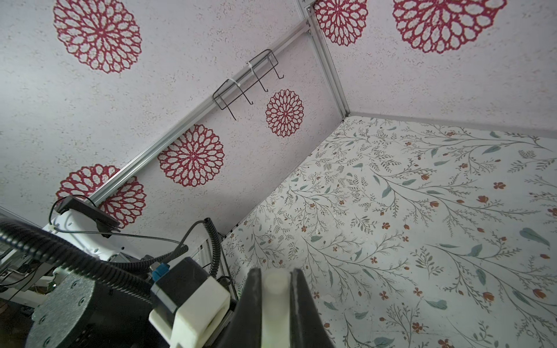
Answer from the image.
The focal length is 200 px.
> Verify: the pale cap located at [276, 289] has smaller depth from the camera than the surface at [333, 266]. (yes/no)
Yes.
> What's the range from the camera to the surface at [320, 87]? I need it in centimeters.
It's 80.7 centimeters away.
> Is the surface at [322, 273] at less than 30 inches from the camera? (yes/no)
Yes.
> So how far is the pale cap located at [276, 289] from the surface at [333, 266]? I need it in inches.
My estimate is 16.0 inches.
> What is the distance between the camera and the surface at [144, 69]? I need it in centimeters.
Around 53.8 centimeters.
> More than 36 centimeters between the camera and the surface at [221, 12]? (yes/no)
Yes.
